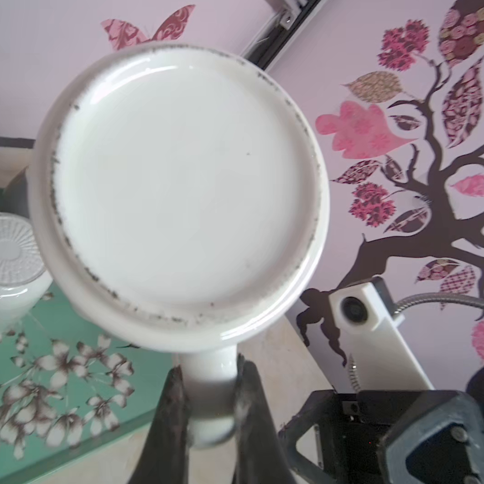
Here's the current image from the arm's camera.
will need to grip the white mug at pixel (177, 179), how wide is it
about 74 mm
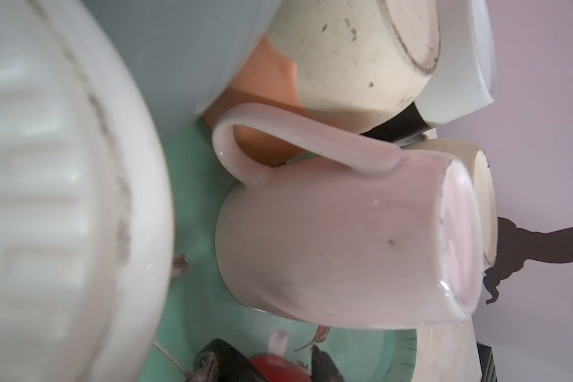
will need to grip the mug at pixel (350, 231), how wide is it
about 78 mm
